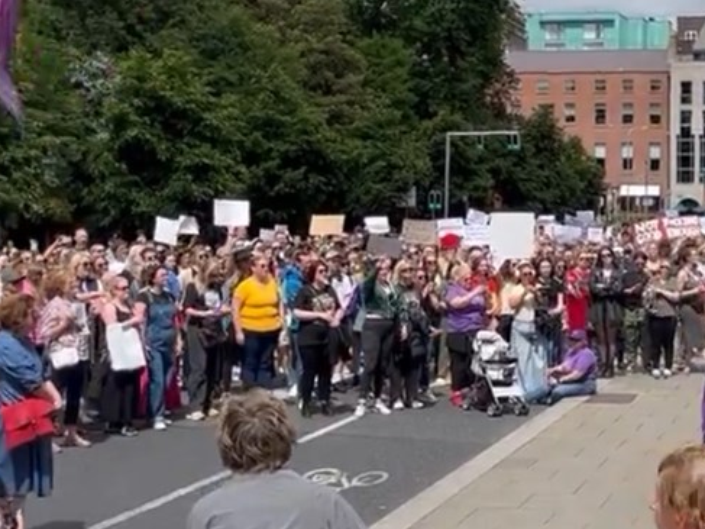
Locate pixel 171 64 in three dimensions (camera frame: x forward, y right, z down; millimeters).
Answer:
(52221, -5768, -6418)

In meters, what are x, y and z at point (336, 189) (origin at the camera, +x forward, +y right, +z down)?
(60.29, -0.58, -2.81)

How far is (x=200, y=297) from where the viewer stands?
62.0 feet

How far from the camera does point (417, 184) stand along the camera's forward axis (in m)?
70.0

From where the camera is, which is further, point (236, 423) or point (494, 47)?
point (494, 47)

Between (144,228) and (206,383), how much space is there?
3321 centimetres

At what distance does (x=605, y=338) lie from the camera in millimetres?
23716

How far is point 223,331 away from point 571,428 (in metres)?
4.17

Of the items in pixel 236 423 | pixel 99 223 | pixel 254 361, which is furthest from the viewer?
pixel 99 223

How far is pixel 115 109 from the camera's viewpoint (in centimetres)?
5070

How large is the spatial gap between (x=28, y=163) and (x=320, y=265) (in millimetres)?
22598

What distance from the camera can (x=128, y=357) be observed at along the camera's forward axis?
1641cm

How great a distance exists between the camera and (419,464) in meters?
14.9

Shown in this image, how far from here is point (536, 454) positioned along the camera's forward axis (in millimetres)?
15180

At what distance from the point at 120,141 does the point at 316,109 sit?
11845mm

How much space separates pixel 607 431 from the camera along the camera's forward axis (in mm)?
16986

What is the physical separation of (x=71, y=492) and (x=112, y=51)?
50.4 meters

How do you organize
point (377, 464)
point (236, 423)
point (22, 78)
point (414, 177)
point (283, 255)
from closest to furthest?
point (236, 423) → point (377, 464) → point (283, 255) → point (22, 78) → point (414, 177)

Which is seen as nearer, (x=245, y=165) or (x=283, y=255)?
(x=283, y=255)

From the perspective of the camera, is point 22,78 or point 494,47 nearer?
point 22,78

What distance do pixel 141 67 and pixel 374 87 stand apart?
18773mm

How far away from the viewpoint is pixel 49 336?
576 inches

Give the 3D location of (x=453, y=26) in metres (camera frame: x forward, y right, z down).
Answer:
(74.06, 4.67, -11.00)
